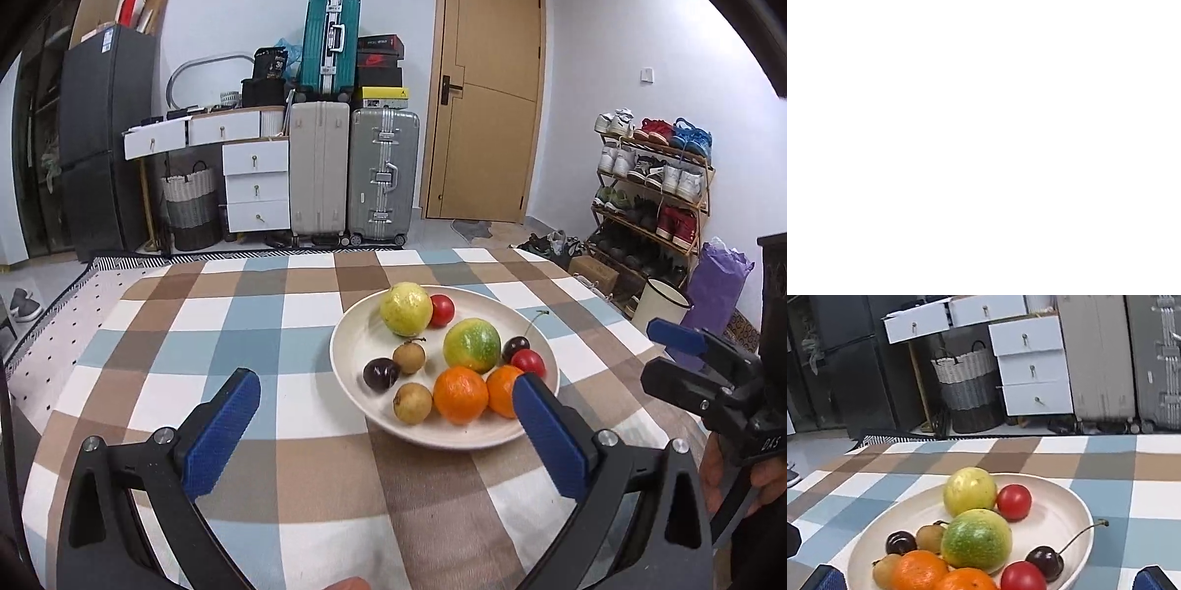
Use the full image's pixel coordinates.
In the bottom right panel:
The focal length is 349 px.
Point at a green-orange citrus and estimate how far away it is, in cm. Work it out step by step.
Position in the image: (976, 540)
Edge pixels: (942, 532), (1012, 546)
Size in the image = √((1012 − 942)² + (546 − 532)²) = 71 px
Actual size ≈ 5.5 cm
Distance from the camera = focal length × actual size / size in the image = 349 × 5.5 / 71 = 27.0 cm
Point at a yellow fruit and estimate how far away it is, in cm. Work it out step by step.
Position in the image: (970, 491)
Edge pixels: (942, 496), (996, 485)
Size in the image = √((996 − 942)² + (496 − 485)²) = 55 px
Actual size ≈ 5.3 cm
Distance from the camera = focal length × actual size / size in the image = 349 × 5.3 / 55 = 33.6 cm
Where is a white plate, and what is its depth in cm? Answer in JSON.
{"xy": [1073, 507], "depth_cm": 30.6}
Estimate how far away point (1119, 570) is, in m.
0.253
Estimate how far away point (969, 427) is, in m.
2.189
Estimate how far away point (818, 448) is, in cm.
282.6
